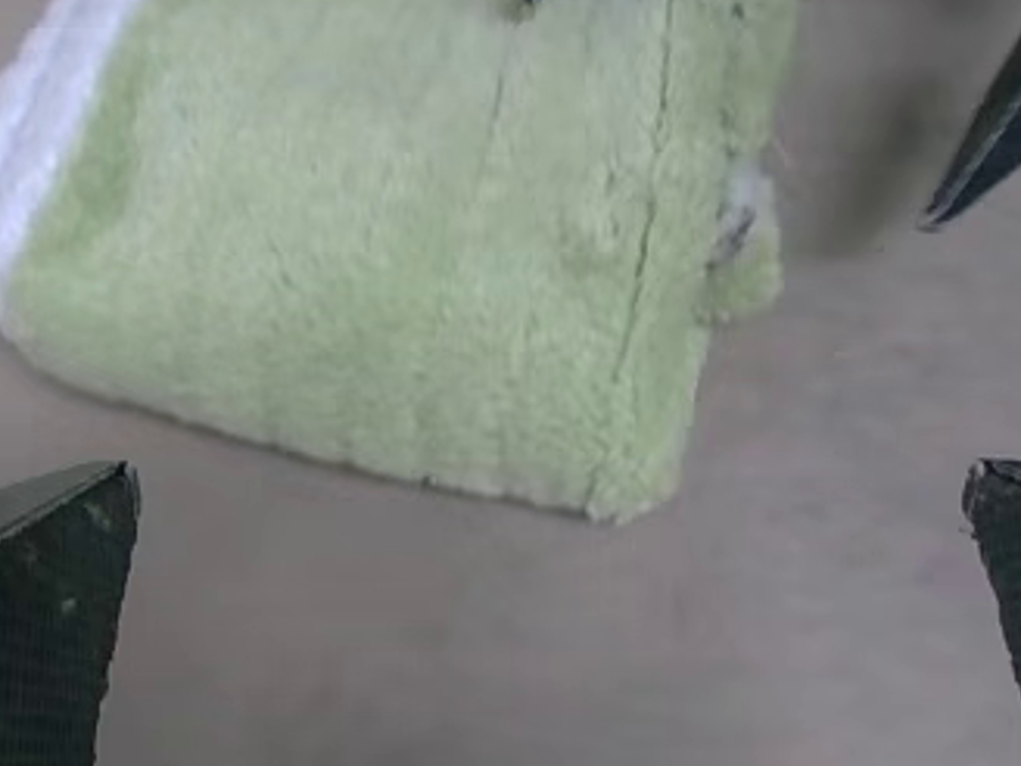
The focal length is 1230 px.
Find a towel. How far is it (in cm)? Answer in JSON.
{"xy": [294, 197], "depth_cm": 18.4}
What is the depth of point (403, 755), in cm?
15.8
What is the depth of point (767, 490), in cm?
17.9
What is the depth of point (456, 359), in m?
0.178
